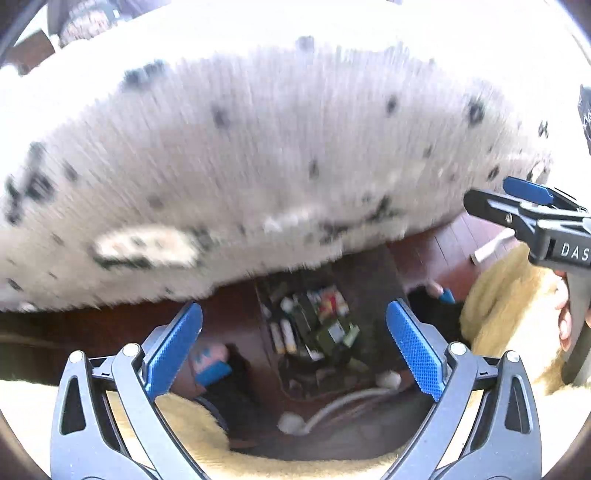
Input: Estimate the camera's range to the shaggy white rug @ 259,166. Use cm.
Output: 12.4 cm.
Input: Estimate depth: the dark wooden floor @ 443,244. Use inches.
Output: 23.7 in.
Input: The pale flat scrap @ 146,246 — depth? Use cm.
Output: 14.4 cm.
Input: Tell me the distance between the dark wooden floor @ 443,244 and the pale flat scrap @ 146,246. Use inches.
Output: 28.8 in.
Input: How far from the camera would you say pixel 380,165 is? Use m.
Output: 0.151 m.
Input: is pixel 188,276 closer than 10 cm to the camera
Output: No.
